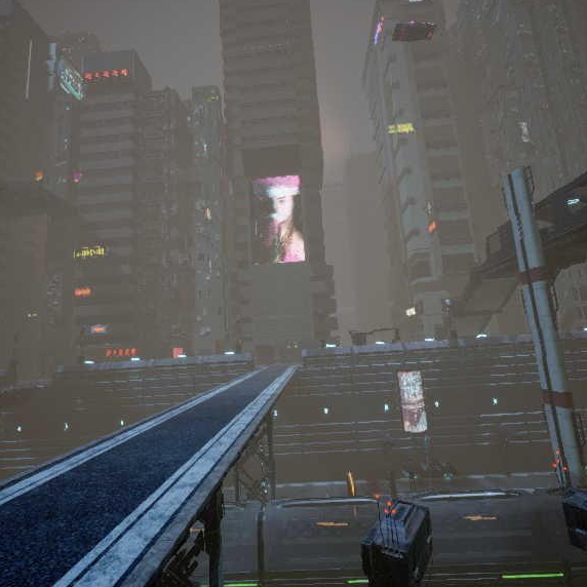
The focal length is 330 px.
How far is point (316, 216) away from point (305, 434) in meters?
34.1

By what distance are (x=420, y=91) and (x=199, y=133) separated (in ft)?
134

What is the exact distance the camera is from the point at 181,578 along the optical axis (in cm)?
1027

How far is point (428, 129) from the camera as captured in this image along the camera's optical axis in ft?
193

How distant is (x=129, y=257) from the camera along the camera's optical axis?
5156cm

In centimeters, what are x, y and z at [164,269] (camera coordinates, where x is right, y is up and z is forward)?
(-2097, 395, 5339)

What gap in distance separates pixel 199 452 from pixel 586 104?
80.6 m

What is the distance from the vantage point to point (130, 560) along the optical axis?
4209 mm

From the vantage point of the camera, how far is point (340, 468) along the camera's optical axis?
3569 centimetres

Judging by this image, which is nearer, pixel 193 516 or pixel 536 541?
pixel 193 516

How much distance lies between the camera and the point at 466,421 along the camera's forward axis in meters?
35.5

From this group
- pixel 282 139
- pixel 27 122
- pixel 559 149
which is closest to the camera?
pixel 282 139

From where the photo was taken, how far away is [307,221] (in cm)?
5523

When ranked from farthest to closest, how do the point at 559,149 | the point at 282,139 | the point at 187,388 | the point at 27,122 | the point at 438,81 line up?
the point at 27,122 → the point at 438,81 → the point at 559,149 → the point at 282,139 → the point at 187,388

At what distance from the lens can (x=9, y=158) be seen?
198ft

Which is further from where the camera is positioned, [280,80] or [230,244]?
[230,244]

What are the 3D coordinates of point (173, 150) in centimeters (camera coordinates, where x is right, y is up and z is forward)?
(-2071, 2481, 5659)

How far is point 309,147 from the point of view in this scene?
56.8 metres

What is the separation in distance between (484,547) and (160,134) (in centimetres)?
6672

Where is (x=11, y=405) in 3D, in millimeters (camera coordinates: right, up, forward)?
(-33118, -13186, 38716)

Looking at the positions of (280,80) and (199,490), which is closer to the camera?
(199,490)

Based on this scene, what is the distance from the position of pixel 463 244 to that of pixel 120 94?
208 ft

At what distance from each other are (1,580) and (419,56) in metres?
79.2
